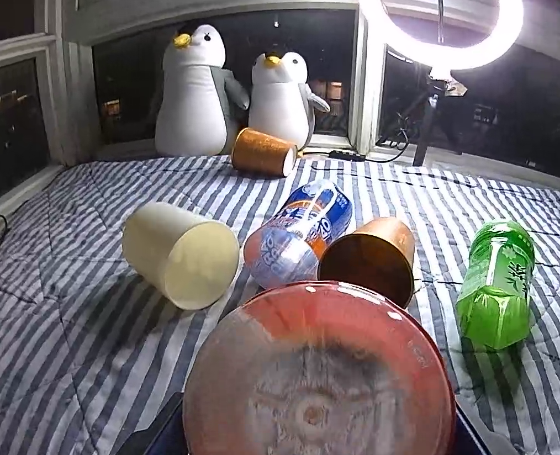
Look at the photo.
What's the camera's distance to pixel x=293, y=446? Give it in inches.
Around 3.0 in.
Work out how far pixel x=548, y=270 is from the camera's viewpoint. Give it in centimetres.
Around 30.7 cm.
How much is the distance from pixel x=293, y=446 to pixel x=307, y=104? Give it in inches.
Around 24.3 in.
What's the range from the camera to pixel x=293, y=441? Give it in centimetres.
Around 7.7 cm.
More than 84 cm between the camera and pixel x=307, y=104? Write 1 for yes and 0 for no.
0
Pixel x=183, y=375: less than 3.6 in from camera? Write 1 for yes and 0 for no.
0
